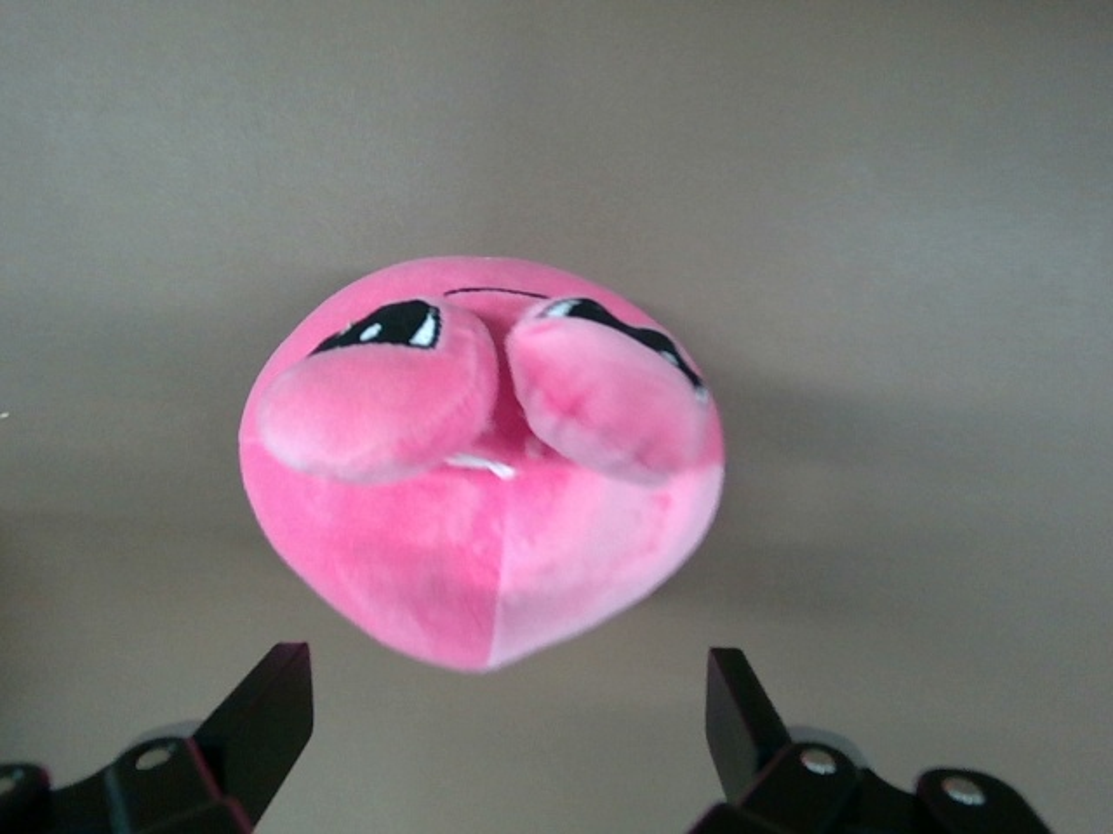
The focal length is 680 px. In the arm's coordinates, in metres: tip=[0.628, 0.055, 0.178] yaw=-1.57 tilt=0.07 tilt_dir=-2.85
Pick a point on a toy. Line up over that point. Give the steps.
Toy: pixel (439, 503)
Spot straight below the gripper: (521, 590)
Offset right in the image ≈ -0.024 m
Offset up in the image ≈ 0.028 m
Image right, in the arm's axes = (cos(yaw), sin(yaw)) = (cos(-1.57), sin(-1.57)) = (0.001, -1.000)
Image up, in the arm's axes = (-sin(yaw), cos(yaw)) = (1.000, 0.001)
Move = offset right · image right + offset up · image up = -0.024 · (0.001, -1.000) + 0.028 · (1.000, 0.001) = (0.028, 0.024) m
Goal = tip + move = (0.628, 0.055) + (0.028, 0.024) = (0.656, 0.079) m
Length of the move = √(0.028² + 0.024²) = 0.037 m
Lined up before moving (within 0.02 m)? 0.037 ≥ 0.02, so no
